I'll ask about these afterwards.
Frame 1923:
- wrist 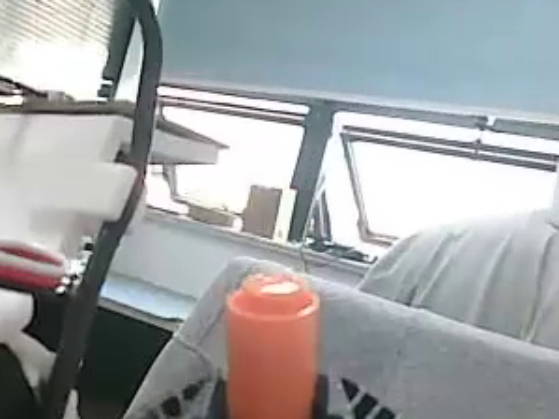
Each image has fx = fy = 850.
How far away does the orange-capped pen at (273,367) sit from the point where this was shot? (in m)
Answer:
0.12
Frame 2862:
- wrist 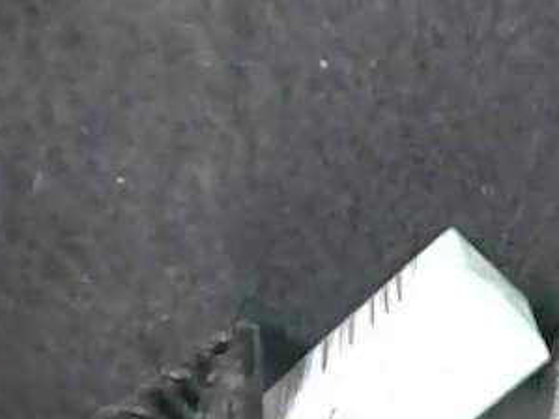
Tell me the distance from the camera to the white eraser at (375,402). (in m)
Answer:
0.11
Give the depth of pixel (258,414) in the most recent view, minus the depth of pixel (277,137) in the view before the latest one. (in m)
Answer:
-2.37
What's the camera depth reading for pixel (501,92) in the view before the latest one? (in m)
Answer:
2.07
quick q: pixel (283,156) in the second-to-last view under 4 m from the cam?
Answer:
yes
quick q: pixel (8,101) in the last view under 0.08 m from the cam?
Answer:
no
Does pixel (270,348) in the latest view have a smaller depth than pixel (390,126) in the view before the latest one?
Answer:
yes
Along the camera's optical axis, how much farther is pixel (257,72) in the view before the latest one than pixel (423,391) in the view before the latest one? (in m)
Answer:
2.01
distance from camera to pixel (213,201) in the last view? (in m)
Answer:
0.12
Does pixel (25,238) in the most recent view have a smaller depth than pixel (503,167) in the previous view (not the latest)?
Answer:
yes
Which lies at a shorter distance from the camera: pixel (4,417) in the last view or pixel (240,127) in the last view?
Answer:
pixel (240,127) in the last view
